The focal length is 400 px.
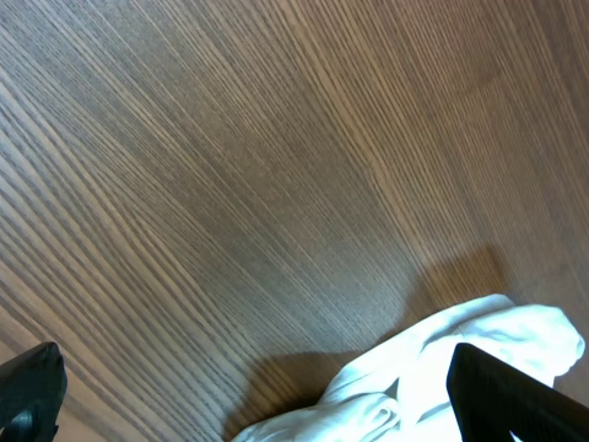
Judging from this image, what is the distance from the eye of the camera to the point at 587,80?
10.39 inches

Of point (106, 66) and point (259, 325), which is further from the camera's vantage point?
point (259, 325)

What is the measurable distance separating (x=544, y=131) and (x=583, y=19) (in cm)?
6.6

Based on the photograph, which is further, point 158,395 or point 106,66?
point 158,395

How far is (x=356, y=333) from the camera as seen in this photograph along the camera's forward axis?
0.944 feet

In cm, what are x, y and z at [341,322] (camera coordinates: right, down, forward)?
(3.2, 7.0, 28.1)

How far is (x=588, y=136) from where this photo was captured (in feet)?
0.919

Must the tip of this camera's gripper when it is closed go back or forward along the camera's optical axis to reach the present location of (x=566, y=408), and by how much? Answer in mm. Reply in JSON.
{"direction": "back", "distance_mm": 27}

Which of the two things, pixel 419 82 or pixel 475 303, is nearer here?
pixel 419 82

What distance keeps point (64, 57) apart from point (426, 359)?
291 mm

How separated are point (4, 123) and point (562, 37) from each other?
0.313m

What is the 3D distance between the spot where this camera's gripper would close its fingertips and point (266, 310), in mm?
168

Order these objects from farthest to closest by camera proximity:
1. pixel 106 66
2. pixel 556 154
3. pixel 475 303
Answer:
pixel 475 303 > pixel 556 154 > pixel 106 66

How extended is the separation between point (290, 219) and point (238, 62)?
0.093 m

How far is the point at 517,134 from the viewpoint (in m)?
0.264

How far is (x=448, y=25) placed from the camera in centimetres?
22.7

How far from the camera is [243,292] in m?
0.251

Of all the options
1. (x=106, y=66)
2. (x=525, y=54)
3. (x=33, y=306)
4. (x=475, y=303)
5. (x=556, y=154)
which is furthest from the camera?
(x=475, y=303)

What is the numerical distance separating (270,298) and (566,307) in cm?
24.6

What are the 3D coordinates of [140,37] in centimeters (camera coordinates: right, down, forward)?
(-7.4, -8.9, 18.6)

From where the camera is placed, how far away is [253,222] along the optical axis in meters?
0.236

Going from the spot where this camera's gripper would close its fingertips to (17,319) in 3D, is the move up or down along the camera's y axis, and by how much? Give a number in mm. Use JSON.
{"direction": "down", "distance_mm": 24}

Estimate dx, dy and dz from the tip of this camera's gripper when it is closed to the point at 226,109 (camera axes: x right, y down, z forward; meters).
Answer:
(-0.027, -0.093, 0.115)

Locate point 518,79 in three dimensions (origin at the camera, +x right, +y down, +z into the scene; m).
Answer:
(0.134, -0.085, 0.250)

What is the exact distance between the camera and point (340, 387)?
29.2cm

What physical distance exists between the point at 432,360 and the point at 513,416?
232 mm

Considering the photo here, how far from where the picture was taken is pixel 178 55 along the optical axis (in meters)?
0.193
